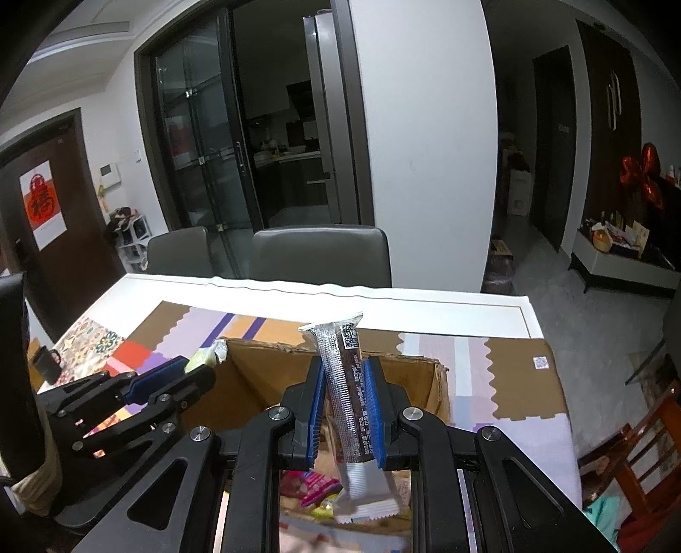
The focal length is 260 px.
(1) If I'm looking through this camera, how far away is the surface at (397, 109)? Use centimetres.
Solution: 90.4 centimetres
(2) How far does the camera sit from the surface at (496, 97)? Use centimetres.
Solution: 73.7 centimetres
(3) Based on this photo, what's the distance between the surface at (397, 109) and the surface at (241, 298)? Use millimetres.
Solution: 977 millimetres
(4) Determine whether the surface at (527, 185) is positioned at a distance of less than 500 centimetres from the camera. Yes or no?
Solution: Yes
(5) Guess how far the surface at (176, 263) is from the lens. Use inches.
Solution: 32.1 inches
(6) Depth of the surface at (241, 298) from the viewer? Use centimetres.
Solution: 59.7 centimetres
